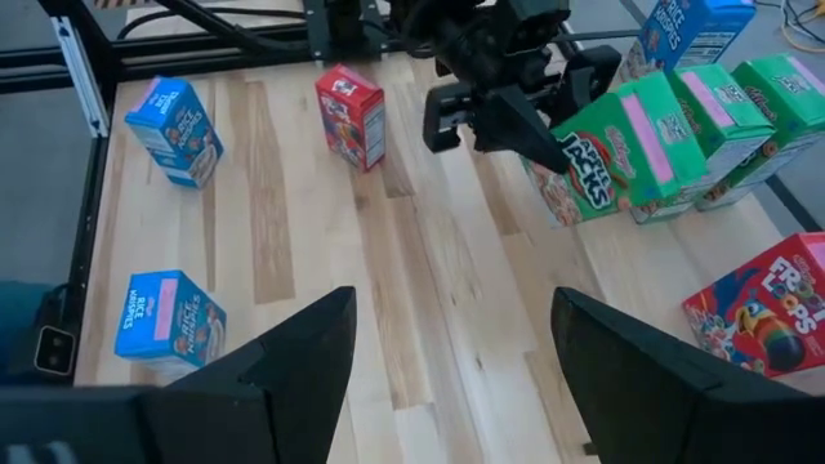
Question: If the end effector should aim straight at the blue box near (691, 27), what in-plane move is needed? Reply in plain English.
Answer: It needs 23.7 centimetres to the right and 10.1 centimetres up.

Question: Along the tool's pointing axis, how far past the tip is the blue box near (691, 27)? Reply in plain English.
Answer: Looks like 32.3 centimetres.

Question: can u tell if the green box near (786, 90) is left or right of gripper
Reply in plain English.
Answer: For the green box near (786, 90), it's right.

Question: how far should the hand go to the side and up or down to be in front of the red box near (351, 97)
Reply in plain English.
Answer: Roughly 9.0 centimetres to the left and 3.6 centimetres up.

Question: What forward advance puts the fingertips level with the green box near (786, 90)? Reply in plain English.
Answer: Approx. 23.3 centimetres.

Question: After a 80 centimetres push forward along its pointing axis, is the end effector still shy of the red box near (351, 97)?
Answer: no

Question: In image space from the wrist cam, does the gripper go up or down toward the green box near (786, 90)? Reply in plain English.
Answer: Up, in its own frame.

